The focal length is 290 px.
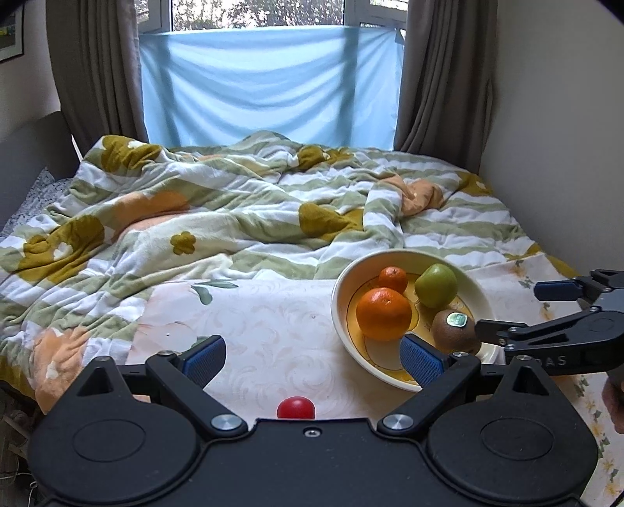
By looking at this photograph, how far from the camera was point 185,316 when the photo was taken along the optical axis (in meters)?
0.310

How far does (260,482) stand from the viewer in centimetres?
4.4

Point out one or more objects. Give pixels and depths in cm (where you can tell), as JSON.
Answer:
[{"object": "red fruit", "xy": [295, 408], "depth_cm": 22.0}, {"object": "bowl", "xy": [343, 328], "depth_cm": 27.9}, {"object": "wall", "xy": [558, 137]}, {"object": "blue sheet", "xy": [269, 82], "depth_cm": 113.7}]

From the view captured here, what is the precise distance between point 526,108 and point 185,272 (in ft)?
4.262

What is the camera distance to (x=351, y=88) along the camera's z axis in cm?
118.9

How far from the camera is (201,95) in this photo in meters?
1.140

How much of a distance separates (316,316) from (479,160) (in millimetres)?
1321

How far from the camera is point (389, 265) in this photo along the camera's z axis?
35.6 centimetres

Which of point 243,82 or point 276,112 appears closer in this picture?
point 243,82

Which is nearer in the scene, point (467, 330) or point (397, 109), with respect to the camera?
point (467, 330)

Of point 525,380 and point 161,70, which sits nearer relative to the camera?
point 525,380

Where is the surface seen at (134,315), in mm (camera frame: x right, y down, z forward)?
(-369, 89, 517)

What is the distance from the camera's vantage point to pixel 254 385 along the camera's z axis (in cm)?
25.6

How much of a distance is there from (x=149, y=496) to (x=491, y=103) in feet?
4.833

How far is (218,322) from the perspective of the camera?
307mm

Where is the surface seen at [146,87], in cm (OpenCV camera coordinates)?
(-80.9, -89.6, 102.4)

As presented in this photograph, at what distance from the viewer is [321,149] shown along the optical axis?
1.080 meters

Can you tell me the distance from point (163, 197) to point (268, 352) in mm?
645
